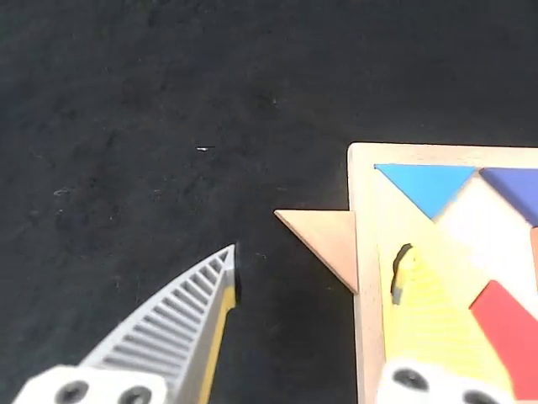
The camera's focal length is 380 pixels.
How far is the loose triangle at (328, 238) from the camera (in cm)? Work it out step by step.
Actual size ≈ 2.5 cm
Opposite edges: (314, 254), (353, 214)
Size in pixels = sqrt((353 - 314)^2 + (254 - 214)^2) = 56 px
Depth = focal length * actual size / size in pixels = 380 * 2.5 / 56 = 17.0 cm
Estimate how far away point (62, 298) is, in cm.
15.5
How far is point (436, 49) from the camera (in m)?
0.194
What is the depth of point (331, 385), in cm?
15.9
